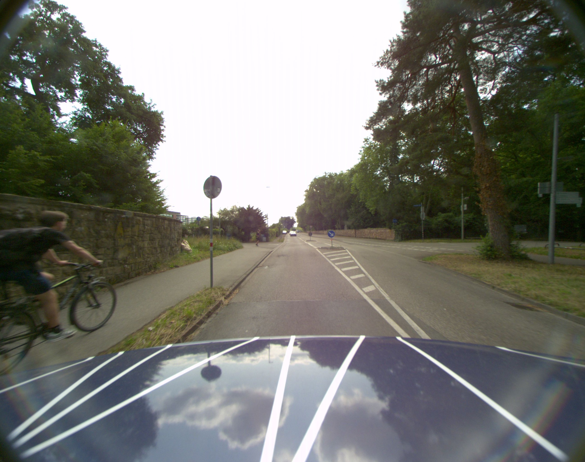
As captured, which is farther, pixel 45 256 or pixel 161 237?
pixel 161 237

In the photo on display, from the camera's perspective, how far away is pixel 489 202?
33.4ft

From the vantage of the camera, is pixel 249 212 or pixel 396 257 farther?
pixel 249 212

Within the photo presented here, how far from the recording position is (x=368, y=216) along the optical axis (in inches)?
1498

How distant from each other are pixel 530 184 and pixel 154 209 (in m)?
39.6

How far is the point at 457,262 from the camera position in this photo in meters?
10.7

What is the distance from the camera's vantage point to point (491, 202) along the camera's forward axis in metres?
10.1

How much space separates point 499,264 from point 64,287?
14.3m

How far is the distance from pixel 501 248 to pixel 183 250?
1621 cm

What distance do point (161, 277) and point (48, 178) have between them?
11.2 metres

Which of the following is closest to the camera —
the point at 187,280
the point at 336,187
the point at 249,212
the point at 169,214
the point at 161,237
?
the point at 187,280

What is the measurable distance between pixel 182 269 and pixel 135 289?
278 cm

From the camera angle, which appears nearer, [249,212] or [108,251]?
[108,251]

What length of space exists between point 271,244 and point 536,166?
112 ft

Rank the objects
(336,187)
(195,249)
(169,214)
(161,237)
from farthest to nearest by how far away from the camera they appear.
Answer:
(336,187), (169,214), (195,249), (161,237)

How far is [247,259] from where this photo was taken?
11482mm

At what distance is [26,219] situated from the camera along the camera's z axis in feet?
11.8

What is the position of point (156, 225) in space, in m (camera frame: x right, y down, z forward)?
(-5.03, -0.27, 7.53)

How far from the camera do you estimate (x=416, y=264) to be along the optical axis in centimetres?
1072

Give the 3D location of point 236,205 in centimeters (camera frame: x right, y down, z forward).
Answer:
(-769, -376, 2755)

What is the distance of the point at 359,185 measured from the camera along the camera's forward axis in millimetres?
32758

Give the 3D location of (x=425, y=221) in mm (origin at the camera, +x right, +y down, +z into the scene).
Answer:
(15561, -1421, 24177)

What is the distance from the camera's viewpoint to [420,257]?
1333 centimetres
